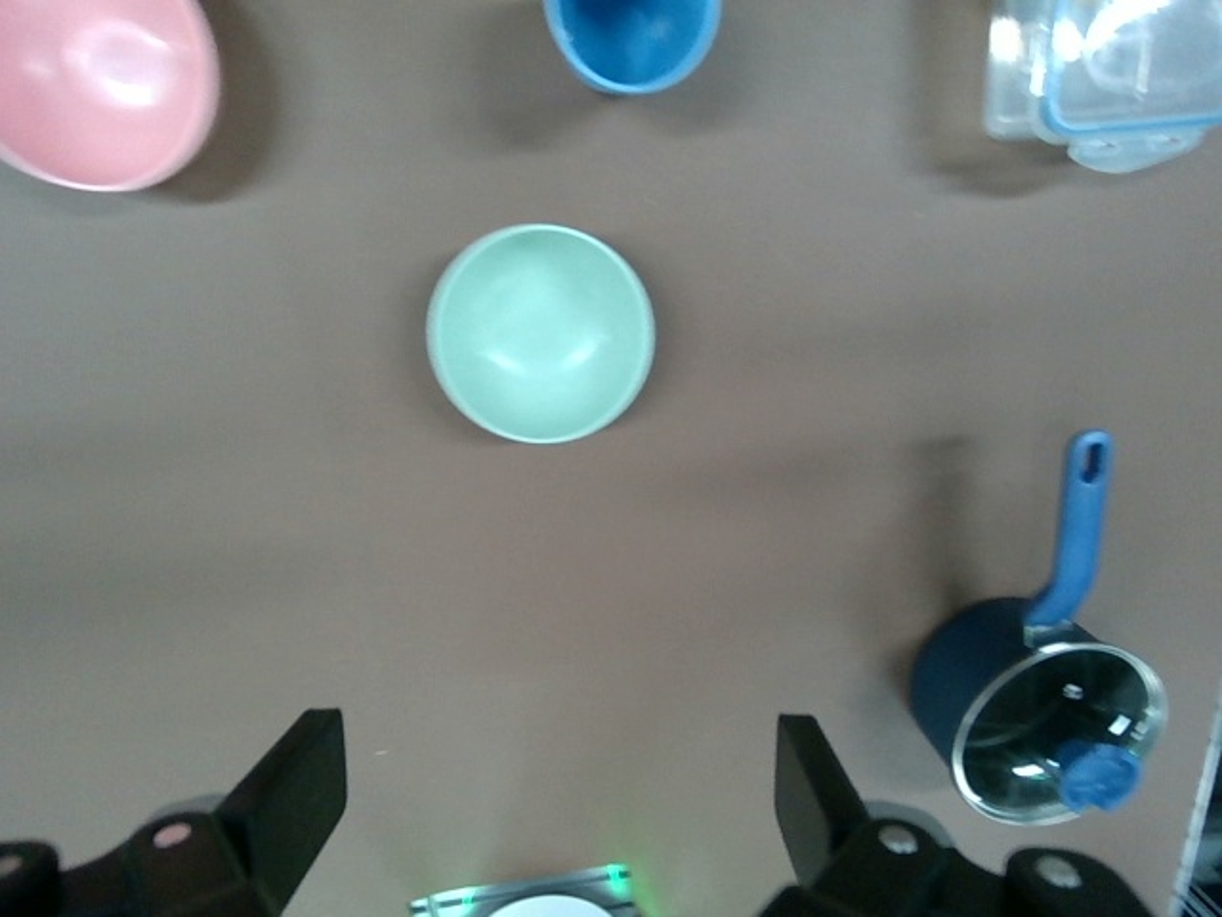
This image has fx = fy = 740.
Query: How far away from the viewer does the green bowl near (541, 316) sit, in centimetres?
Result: 50.2 cm.
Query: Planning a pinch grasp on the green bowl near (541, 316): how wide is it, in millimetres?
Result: 143 mm.
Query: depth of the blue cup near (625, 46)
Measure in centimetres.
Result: 45.7 cm.
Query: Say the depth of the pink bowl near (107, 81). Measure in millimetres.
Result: 428 mm.
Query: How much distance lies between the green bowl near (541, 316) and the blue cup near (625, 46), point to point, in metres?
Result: 0.175 m.
